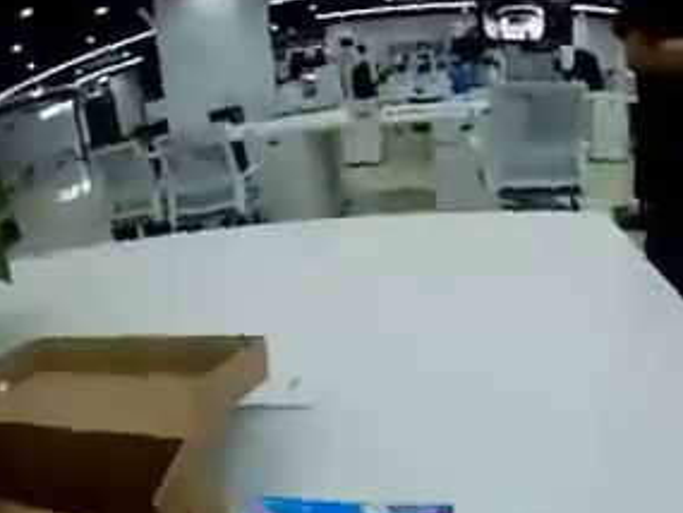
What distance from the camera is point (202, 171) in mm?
3045

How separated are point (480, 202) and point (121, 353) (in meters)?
2.712

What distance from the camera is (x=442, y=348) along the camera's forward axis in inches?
21.52

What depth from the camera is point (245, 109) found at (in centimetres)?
554.9

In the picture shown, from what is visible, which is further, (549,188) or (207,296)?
(549,188)

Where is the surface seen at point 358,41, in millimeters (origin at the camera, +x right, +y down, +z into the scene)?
(125, -2549, 5616)

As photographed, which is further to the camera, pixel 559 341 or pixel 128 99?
pixel 128 99

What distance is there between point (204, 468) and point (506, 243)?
66.2 cm

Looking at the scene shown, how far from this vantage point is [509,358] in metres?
0.512

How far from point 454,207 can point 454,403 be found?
108.42 inches

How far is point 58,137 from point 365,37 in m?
3.804

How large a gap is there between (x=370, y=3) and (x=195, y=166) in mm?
3656

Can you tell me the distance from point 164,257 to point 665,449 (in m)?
0.946

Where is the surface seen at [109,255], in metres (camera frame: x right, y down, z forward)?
(-0.558, -0.022, 1.125)

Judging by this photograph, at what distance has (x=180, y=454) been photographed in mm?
297

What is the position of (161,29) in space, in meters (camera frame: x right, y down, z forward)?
(-2.141, -2.692, 5.250)

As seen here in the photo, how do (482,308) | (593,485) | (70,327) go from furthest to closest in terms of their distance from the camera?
(70,327) → (482,308) → (593,485)

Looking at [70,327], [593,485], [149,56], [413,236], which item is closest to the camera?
[593,485]

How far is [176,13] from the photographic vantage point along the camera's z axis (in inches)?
204.09

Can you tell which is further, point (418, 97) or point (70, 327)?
point (418, 97)

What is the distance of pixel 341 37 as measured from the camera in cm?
562.8

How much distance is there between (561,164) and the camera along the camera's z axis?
2214 mm

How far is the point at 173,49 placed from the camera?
5.317 m
